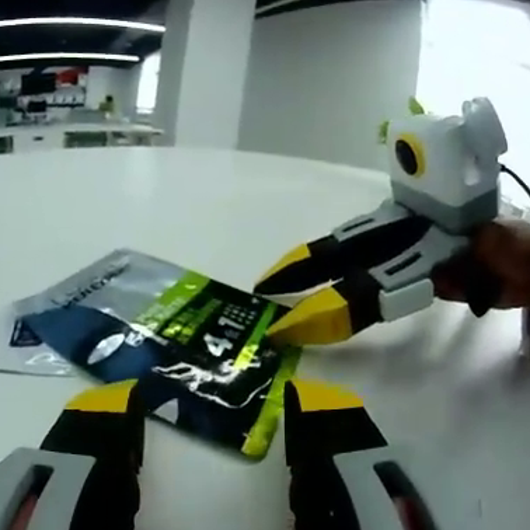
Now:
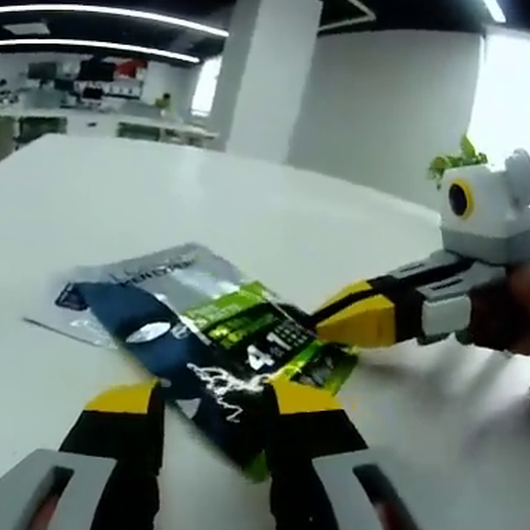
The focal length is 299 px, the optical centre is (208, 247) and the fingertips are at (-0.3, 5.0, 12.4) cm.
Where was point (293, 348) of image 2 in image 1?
[246, 326]
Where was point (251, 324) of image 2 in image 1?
[200, 314]
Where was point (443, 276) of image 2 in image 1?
[398, 250]
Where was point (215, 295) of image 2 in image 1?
[157, 293]
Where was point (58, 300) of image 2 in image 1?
[12, 341]
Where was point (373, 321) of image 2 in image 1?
[328, 320]
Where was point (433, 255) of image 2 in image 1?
[383, 207]
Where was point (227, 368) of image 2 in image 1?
[191, 362]
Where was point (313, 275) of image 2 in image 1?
[258, 251]
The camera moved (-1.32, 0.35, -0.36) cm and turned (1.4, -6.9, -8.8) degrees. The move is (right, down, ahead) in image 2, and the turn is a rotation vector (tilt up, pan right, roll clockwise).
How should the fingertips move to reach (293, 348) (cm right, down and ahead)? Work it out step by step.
Same point in image 1: (246, 326)
Lens distortion: too large to triangulate
Estimated depth ≈ 15.2 cm
Right of the camera ≈ 4.6 cm
Down from the camera ≈ 5.5 cm
Offset = (right, down, depth) − fingertips = (4.6, 5.5, 15.2) − (-0.3, 5.0, 12.4) = (4.9, 0.5, 2.8) cm
Would closing now pinch that exact spot? no
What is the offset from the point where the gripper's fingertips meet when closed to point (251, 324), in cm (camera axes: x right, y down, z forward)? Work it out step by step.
Same point in image 1: (200, 314)
Lens distortion: too large to triangulate
Estimated depth ≈ 16.4 cm
Right of the camera ≈ 2.4 cm
Down from the camera ≈ 4.4 cm
Offset = (right, down, depth) − fingertips = (2.4, 4.4, 16.4) − (-0.3, 5.0, 12.4) = (2.7, -0.6, 4.0) cm
Would closing now pinch that exact spot? no
